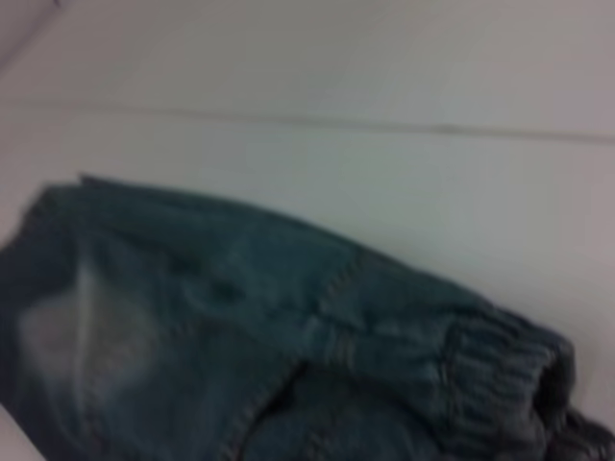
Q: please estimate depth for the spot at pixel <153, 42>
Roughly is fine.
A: 66 cm
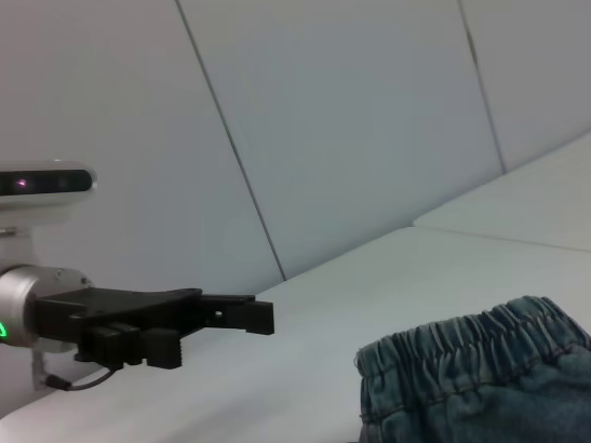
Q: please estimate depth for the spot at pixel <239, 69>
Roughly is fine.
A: 85 cm
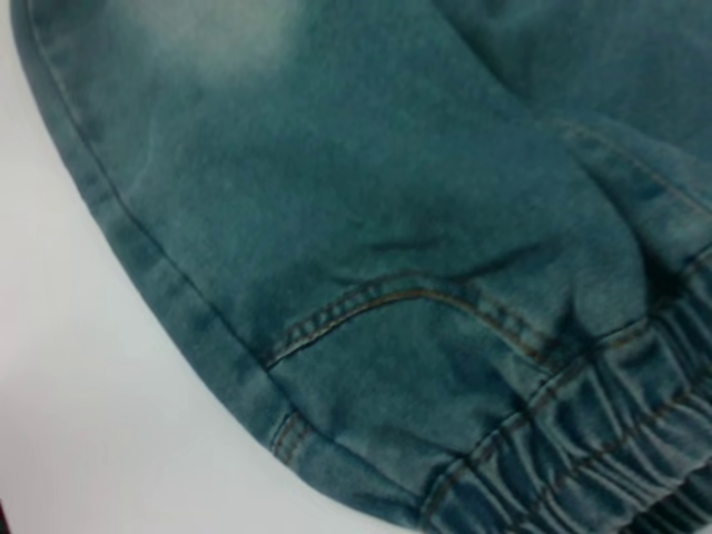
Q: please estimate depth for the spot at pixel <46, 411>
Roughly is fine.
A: 29 cm
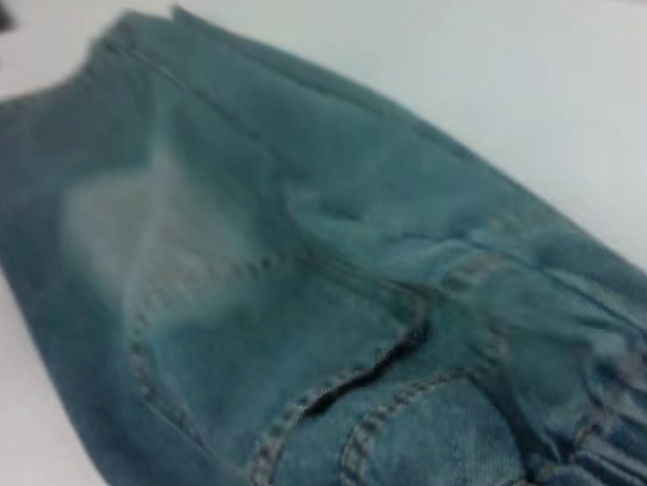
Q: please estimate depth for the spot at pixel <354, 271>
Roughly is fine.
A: 33 cm
